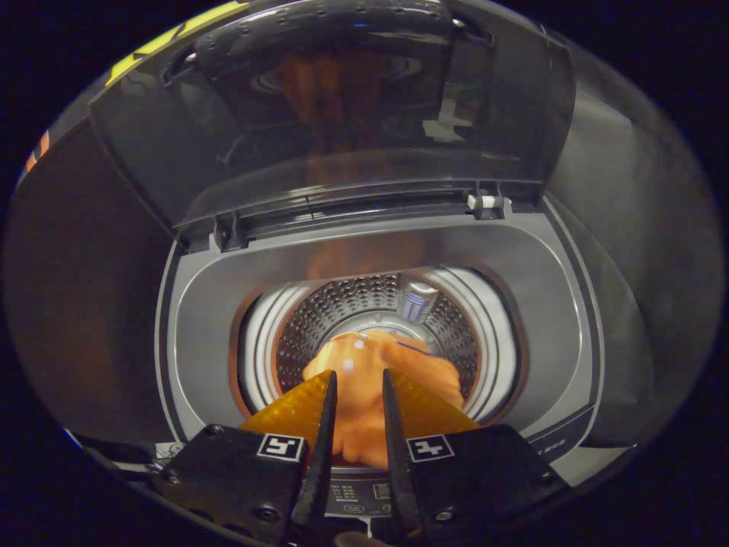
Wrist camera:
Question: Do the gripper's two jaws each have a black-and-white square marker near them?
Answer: Yes

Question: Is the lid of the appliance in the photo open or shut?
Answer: Open

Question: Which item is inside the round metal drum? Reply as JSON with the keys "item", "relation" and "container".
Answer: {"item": "orange cloth", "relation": "in", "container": "metal drum"}

Question: Can you see whether the spot at pixel column 471, row 277 or the washing machine near column 557, row 304 is farther from the camera?
Answer: spot at pixel column 471, row 277

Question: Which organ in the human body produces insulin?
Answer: The pancreas

